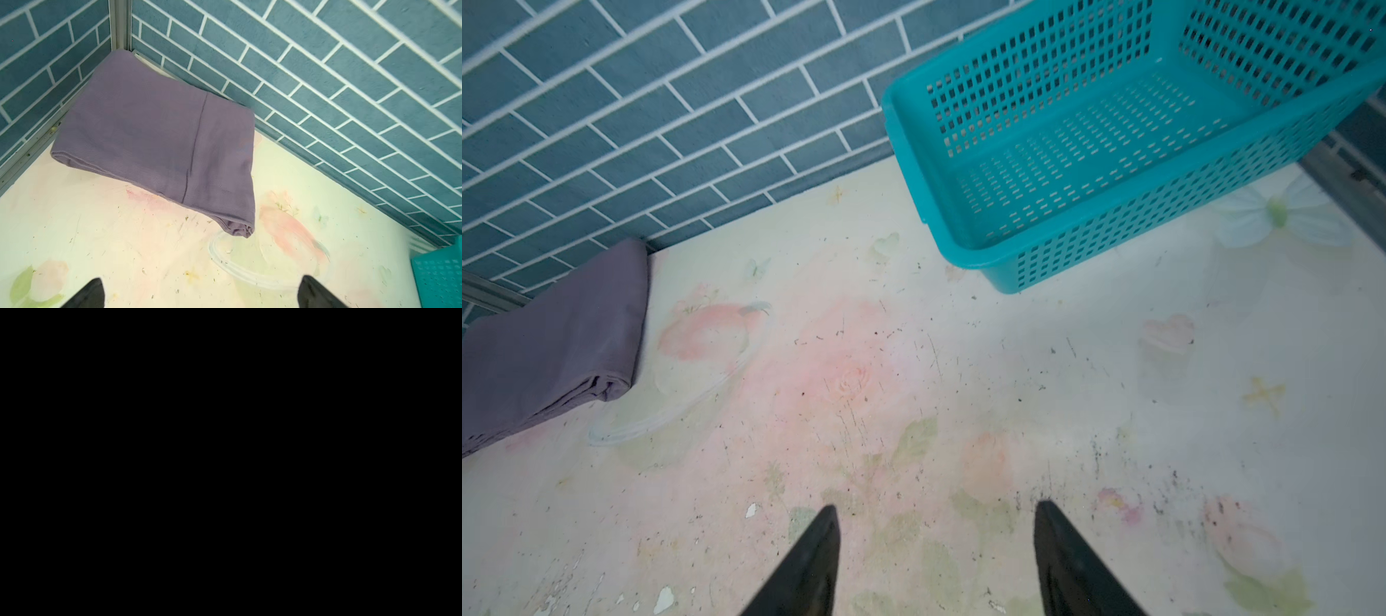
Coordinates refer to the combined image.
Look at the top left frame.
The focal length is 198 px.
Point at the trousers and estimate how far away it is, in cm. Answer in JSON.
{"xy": [157, 140], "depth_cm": 35.2}
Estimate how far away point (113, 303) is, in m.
0.27
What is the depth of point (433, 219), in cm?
50.0
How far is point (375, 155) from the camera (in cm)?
42.3
